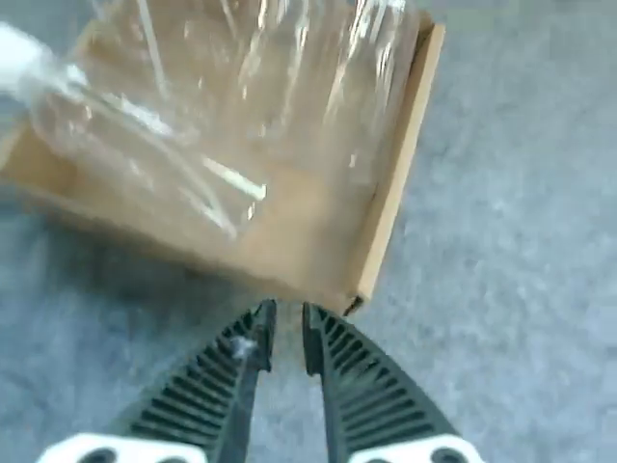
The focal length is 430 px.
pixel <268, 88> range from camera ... 0.238 m
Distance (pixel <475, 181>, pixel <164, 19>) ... 0.192 m
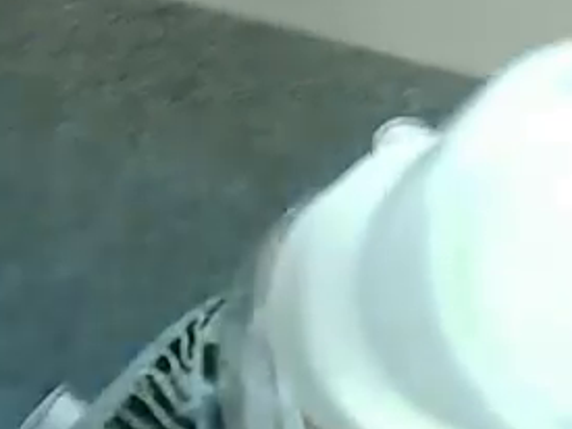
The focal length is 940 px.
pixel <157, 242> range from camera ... 0.420 m
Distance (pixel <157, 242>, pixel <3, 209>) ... 0.068 m
